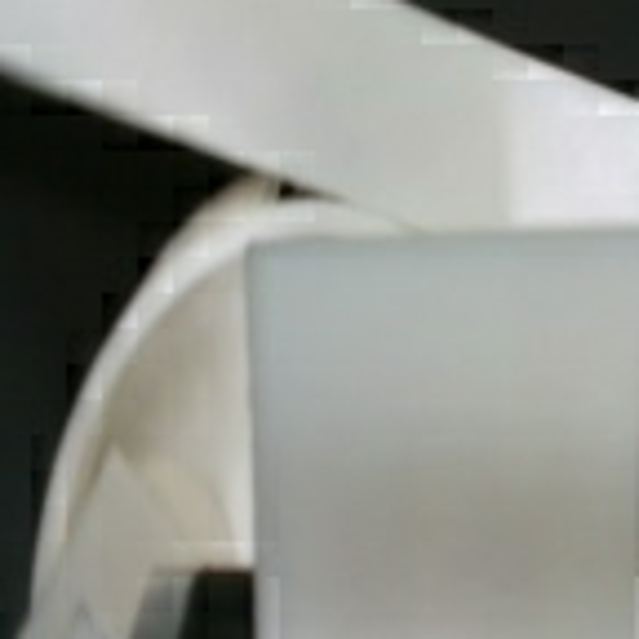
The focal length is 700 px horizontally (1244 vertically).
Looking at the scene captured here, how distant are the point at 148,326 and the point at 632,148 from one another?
8.8 centimetres

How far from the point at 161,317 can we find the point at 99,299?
25 millimetres

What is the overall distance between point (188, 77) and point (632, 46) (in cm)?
9.3

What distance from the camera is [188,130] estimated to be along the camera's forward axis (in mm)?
119

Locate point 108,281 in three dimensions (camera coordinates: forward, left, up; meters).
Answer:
(0.155, 0.044, 0.005)

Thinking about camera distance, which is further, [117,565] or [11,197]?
[11,197]

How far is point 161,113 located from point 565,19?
0.084m

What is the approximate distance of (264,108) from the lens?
0.118 m

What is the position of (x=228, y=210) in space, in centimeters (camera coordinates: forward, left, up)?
(13.1, 1.7, 1.1)

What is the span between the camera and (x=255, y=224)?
4.78 inches

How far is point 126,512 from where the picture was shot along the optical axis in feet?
0.408

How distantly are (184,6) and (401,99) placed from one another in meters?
0.037

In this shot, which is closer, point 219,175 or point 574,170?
point 574,170

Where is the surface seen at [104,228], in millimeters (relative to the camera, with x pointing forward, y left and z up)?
(153, 45, 11)

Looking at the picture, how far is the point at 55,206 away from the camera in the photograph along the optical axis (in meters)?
0.153

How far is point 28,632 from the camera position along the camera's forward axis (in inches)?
4.43

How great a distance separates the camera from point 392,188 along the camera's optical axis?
12.0 centimetres

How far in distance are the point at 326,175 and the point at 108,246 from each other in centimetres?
5.7

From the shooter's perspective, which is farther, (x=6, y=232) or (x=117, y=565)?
(x=6, y=232)

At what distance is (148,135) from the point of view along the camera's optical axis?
150mm

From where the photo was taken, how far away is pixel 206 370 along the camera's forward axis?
146mm
